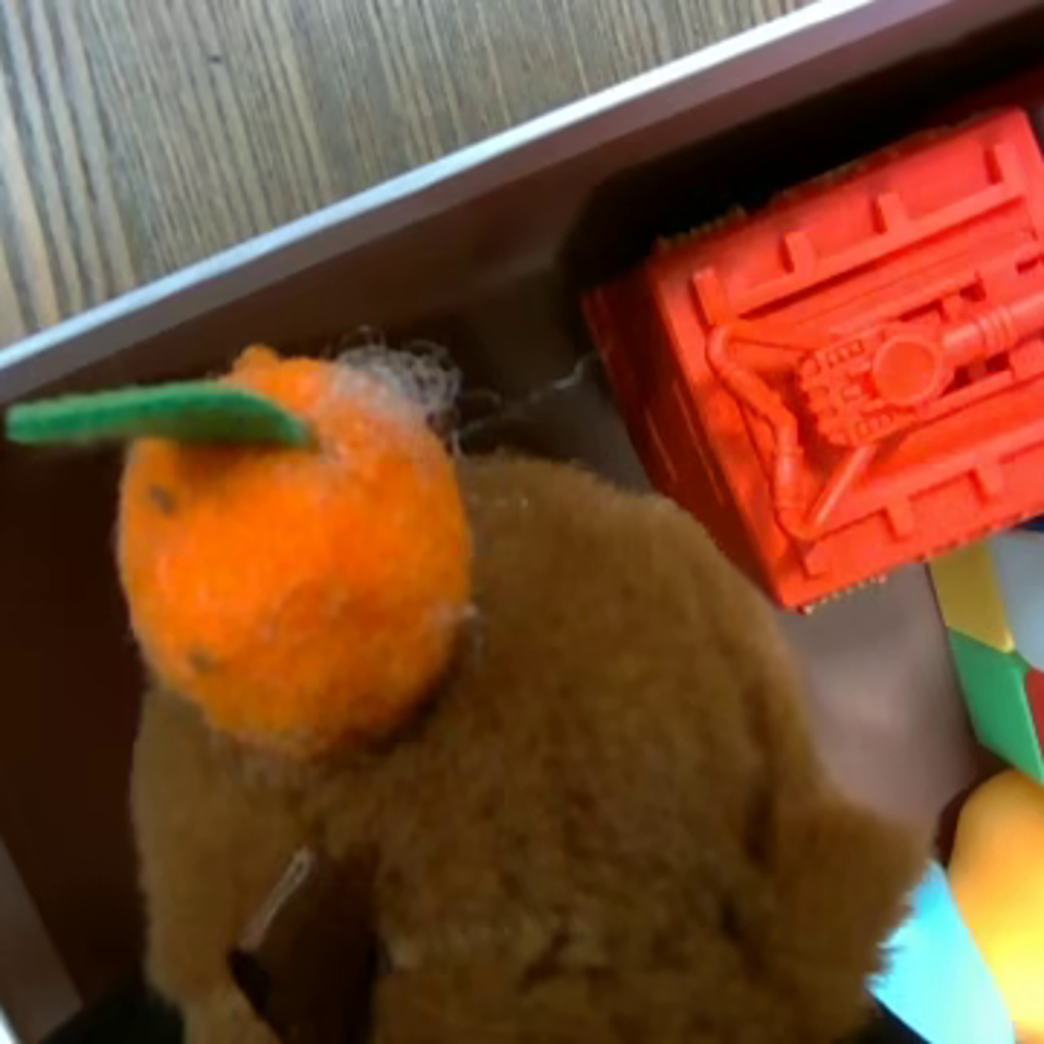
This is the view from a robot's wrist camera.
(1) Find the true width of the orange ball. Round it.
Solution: About 1 inch.
